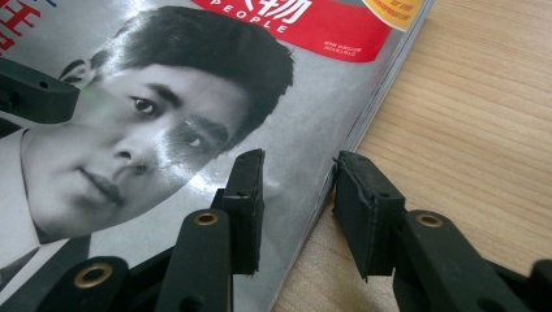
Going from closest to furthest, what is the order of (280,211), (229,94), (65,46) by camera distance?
1. (280,211)
2. (229,94)
3. (65,46)

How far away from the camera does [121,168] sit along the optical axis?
4.08 inches

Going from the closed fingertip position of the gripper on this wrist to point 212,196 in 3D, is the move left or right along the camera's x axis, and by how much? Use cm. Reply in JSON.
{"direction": "left", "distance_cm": 3.0}

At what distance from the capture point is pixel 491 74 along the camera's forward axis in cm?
14.3

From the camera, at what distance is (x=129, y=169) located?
0.103 meters

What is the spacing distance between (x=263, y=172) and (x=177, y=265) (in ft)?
0.179

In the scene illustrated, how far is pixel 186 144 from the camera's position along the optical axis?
0.112 metres

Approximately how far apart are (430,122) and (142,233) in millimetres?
128

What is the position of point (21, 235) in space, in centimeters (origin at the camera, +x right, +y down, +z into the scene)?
(-8.4, 2.7, 9.3)

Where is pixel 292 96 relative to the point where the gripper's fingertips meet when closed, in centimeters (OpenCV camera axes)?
(-0.1, -3.3, 1.6)

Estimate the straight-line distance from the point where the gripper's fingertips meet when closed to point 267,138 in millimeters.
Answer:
18

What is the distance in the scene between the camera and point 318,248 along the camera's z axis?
4.04 inches

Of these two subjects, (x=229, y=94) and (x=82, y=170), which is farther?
(x=229, y=94)

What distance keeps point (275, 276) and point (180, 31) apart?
148 millimetres

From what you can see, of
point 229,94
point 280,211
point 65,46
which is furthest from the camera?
point 65,46

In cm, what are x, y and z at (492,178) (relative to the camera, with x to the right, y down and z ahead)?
(8.9, 0.9, 11.4)

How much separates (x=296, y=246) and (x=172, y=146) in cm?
6.1

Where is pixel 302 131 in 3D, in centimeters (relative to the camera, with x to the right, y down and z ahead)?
(1.1, -1.0, 11.5)

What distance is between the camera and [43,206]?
9.8 centimetres

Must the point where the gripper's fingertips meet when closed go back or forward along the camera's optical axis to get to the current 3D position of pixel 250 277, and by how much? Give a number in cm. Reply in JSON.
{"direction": "back", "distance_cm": 2.9}

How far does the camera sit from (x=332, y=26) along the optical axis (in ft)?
0.531

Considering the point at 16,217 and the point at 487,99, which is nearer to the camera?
the point at 16,217

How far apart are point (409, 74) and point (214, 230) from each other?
13.1cm

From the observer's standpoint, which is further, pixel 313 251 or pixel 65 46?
pixel 65 46

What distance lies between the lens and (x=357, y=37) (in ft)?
0.513

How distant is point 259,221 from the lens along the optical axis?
8.3cm

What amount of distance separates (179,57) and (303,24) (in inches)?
2.91
